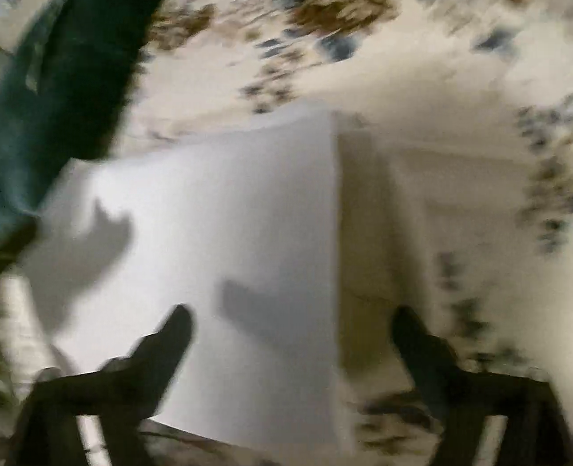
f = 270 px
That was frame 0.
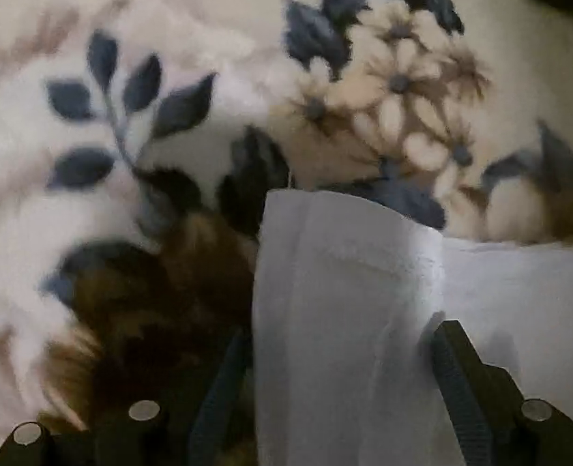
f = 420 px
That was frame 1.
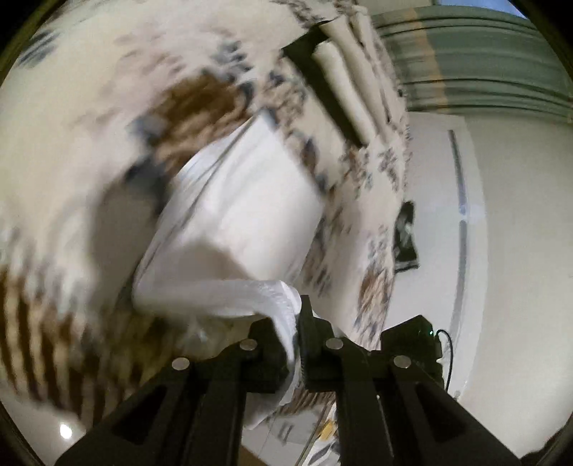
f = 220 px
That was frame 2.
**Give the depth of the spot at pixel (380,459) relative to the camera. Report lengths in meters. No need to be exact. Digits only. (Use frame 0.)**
0.24

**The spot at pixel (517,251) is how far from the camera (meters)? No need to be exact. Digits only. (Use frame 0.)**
0.25

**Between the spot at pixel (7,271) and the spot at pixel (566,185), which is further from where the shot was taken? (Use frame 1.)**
spot at pixel (566,185)

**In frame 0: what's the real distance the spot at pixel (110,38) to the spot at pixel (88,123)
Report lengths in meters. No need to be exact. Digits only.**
0.25

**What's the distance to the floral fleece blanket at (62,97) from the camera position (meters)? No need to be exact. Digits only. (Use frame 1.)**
0.14

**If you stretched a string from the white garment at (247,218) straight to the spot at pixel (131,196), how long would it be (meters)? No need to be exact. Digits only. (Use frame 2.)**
0.14

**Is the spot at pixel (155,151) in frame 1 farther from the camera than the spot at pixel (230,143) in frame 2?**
nope

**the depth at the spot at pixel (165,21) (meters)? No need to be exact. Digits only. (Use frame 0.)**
0.52

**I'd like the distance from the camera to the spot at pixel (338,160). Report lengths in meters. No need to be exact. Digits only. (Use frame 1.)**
0.17

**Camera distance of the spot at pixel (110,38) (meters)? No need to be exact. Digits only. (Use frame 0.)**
0.43

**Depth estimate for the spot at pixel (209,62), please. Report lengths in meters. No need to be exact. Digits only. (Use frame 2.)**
0.21

